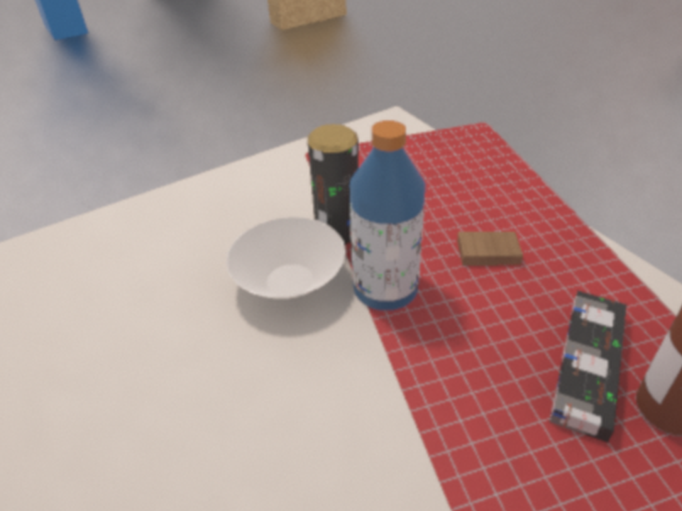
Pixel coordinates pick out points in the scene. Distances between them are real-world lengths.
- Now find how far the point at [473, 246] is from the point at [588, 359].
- Around 17.5 centimeters.
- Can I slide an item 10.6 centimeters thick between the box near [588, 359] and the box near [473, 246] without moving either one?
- Nope.
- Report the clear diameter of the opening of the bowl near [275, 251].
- Around 11.8 centimeters.
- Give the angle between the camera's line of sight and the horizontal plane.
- Around 43°.
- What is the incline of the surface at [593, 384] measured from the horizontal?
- Around 0°.
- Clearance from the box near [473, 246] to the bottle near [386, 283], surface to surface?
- Around 5.6 centimeters.
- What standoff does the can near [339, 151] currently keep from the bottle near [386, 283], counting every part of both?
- Around 4.1 centimeters.
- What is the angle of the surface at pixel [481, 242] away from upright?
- Around 90°.
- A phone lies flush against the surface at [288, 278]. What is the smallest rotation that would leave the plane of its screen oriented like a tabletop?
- Around 0°.
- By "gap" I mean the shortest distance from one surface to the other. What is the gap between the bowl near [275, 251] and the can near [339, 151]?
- Around 0.6 centimeters.
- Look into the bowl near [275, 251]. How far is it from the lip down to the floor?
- Around 3.8 centimeters.
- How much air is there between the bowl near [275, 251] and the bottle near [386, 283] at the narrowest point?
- Around 0.8 centimeters.
